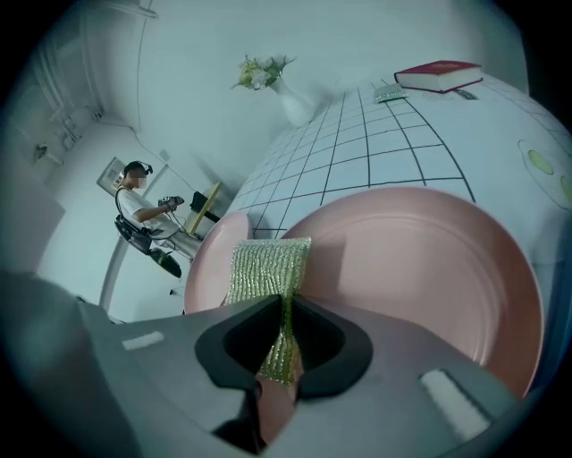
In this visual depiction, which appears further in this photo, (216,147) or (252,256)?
(216,147)

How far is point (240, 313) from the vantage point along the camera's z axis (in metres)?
0.071

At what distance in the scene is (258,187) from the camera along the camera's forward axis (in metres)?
0.379

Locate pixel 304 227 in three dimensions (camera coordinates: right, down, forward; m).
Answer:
(0.020, -0.002, 0.152)

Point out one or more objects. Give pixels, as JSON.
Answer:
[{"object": "person", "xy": [138, 210]}]

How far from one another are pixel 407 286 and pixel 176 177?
2507mm

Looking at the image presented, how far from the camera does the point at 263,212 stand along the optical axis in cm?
28.6

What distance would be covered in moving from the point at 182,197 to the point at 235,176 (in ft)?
3.366

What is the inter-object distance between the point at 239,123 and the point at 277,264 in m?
1.149

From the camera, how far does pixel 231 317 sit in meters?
0.065

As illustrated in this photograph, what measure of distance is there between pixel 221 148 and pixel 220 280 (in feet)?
4.390

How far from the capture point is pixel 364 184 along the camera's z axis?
0.528ft

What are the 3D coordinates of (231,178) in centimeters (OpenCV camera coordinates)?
(-68.7, -63.2, 154.0)

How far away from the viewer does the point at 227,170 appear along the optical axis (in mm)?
1411

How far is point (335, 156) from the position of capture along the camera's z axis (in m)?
0.231

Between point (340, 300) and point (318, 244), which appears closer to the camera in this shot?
point (340, 300)

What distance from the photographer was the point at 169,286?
5.645 feet

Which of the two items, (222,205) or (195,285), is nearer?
(195,285)
